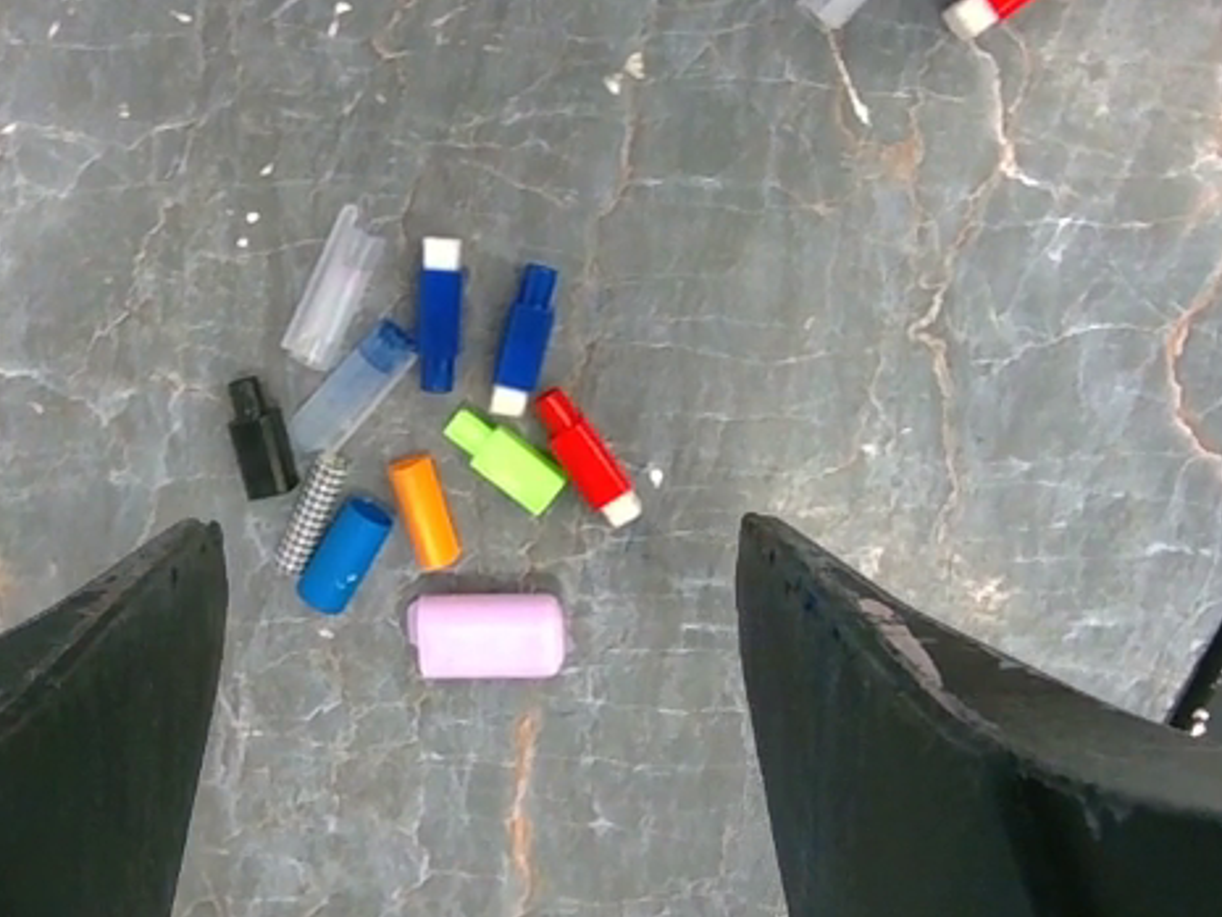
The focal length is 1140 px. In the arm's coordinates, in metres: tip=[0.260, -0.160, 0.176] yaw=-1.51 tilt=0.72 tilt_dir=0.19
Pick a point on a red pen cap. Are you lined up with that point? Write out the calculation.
Red pen cap: pixel (576, 447)
Where the gripper would land, going straight down: (545, 372)
Offset right in the picture ≈ 0.009 m
Offset up in the picture ≈ -0.021 m
Picture right, in the arm's axes = (cos(yaw), sin(yaw)) = (cos(-1.51), sin(-1.51)) = (0.061, -0.998)
Picture up, in the arm's axes = (-sin(yaw), cos(yaw)) = (0.998, 0.061)
Move = offset right * picture right + offset up * picture up = 0.009 * (0.061, -0.998) + (-0.021) * (0.998, 0.061) = (-0.020, -0.010) m
Target = tip + move = (0.260, -0.160) + (-0.020, -0.010) = (0.240, -0.170) m
Distance to move = sqrt((-0.020)^2 + (-0.010)^2) = 0.022 m
Lined up (within 0.02 m)? 0.022 >= 0.02, so no
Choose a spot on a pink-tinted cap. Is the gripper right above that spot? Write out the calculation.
Pink-tinted cap: pixel (484, 634)
Where the gripper would land, going straight down: (545, 372)
Offset right in the picture ≈ -0.015 m
Offset up in the picture ≈ -0.072 m
Picture right, in the arm's axes = (cos(yaw), sin(yaw)) = (cos(-1.51), sin(-1.51)) = (0.061, -0.998)
Picture up, in the arm's axes = (-sin(yaw), cos(yaw)) = (0.998, 0.061)
Move = offset right * picture right + offset up * picture up = -0.015 * (0.061, -0.998) + (-0.072) * (0.998, 0.061) = (-0.073, 0.011) m
Target = tip + move = (0.260, -0.160) + (-0.073, 0.011) = (0.187, -0.149) m
Distance to move = sqrt((-0.073)^2 + 0.011^2) = 0.074 m
Lined up (within 0.02 m)? 0.074 >= 0.02, so no
